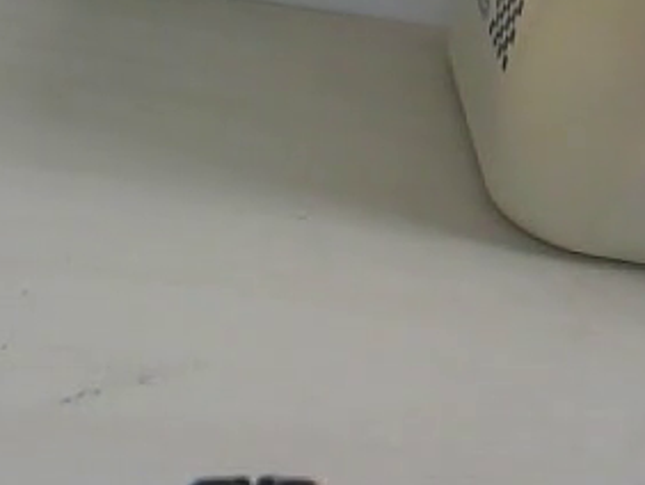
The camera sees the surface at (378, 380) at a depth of 40.8 cm.
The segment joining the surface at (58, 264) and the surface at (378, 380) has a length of 13.0 cm.
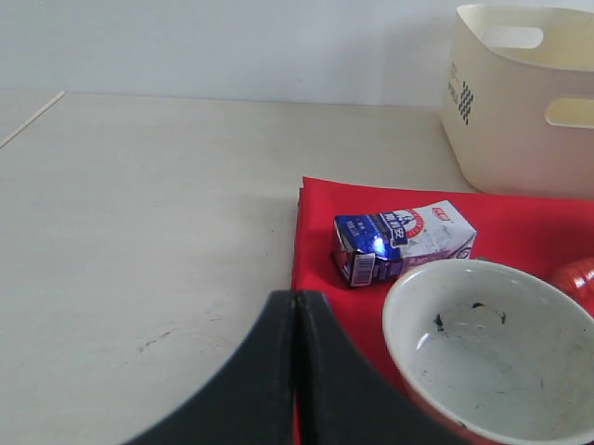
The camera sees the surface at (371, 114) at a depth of 63.9 cm.
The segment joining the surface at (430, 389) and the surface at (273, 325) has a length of 22.9 cm.
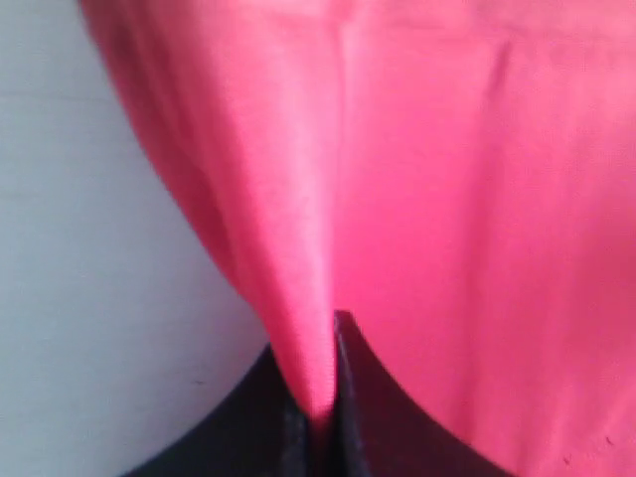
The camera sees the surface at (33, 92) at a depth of 14.1 cm.
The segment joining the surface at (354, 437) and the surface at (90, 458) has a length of 14.4 cm.
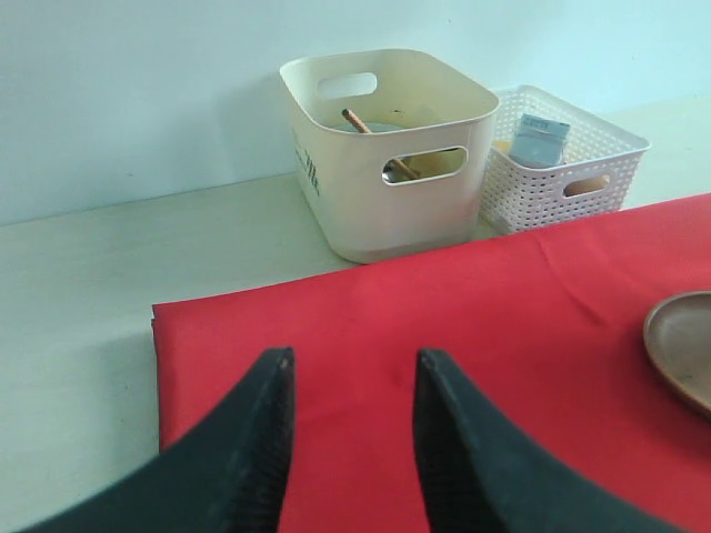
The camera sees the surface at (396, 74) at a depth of 66.2 cm.
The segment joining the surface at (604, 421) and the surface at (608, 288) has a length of 14.7 cm.
